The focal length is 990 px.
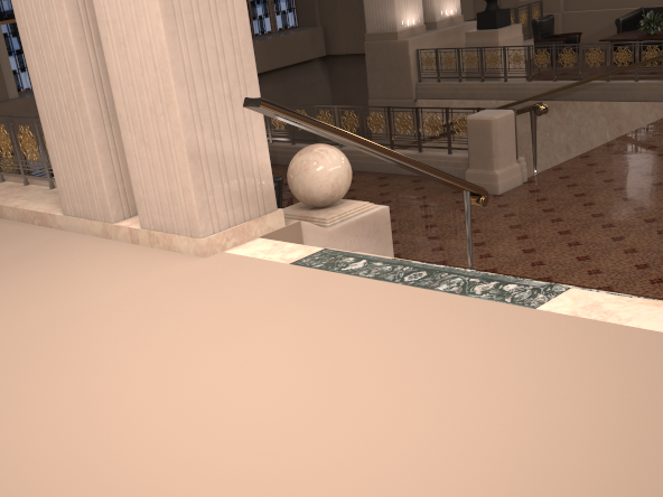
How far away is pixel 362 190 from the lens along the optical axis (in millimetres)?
11844

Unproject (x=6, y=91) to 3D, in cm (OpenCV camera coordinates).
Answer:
(-630, -301, 1956)

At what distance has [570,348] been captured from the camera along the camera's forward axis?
448 centimetres

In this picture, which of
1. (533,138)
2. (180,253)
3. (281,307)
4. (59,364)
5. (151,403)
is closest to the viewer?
(151,403)

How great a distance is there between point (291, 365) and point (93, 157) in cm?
319

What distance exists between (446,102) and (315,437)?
1352cm

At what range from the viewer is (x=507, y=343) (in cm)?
463

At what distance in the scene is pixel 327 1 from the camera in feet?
81.8

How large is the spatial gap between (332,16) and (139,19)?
19.1m

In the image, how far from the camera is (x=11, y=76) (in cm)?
1967

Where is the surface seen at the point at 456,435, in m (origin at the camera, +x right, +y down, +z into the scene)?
(0.49, 0.73, 3.82)

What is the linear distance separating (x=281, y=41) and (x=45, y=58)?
1723cm

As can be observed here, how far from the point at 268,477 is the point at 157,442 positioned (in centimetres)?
64

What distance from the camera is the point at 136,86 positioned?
6593 millimetres

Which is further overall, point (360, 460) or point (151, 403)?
point (151, 403)

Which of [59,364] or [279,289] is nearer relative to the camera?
[59,364]

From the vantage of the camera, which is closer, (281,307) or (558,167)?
(281,307)

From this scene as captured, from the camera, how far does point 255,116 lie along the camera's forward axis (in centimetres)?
682

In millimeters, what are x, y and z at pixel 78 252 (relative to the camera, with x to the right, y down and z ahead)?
(-1829, 27, 7161)

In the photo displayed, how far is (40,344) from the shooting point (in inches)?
213

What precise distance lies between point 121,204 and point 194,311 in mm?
2027

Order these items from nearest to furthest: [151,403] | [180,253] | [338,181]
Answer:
1. [151,403]
2. [180,253]
3. [338,181]

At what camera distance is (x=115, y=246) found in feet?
23.5
